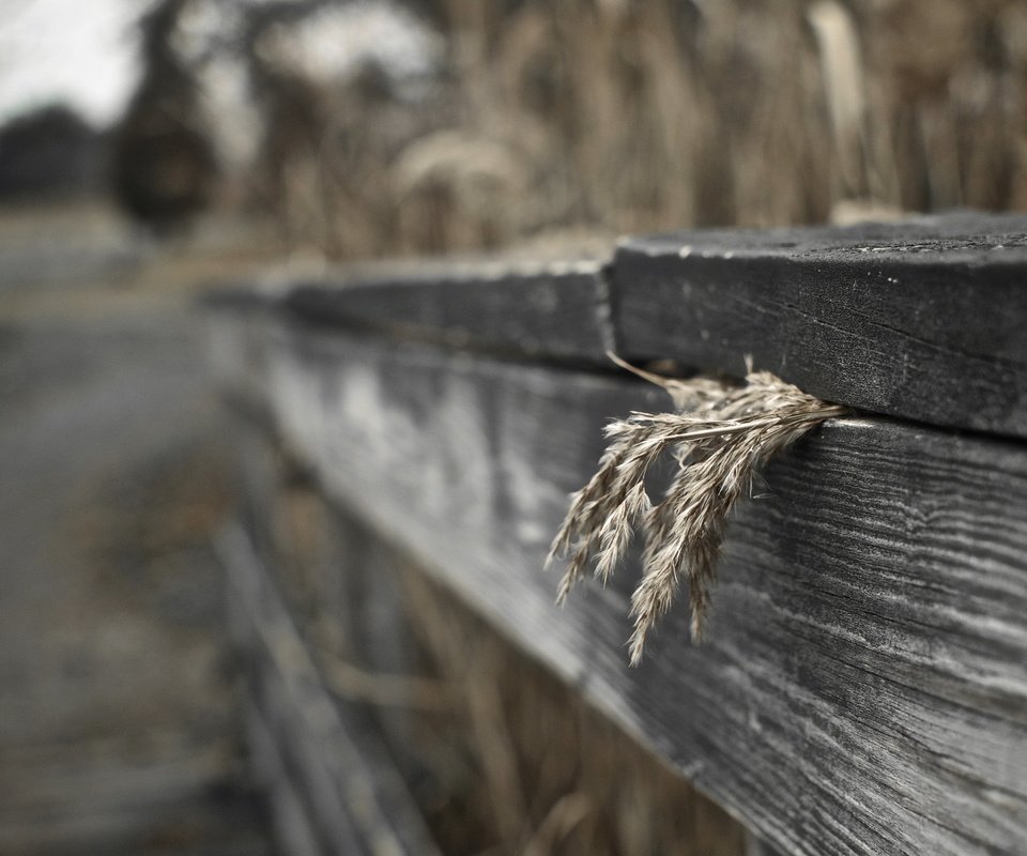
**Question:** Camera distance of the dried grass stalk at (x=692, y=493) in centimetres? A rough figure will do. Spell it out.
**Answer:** forty-six centimetres

